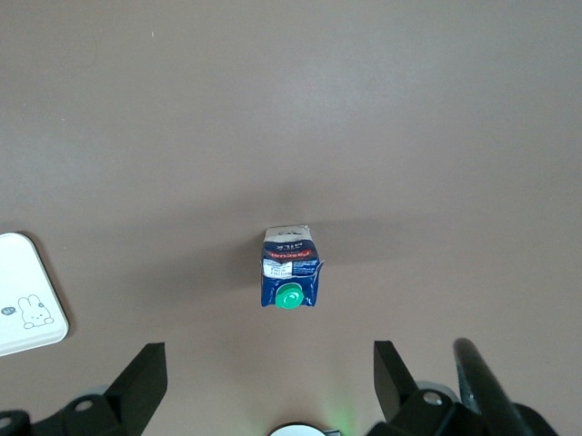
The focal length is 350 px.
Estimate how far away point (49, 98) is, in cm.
56.7
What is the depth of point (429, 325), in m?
0.66
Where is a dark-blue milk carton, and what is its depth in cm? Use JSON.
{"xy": [292, 263], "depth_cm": 42.0}
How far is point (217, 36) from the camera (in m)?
0.54
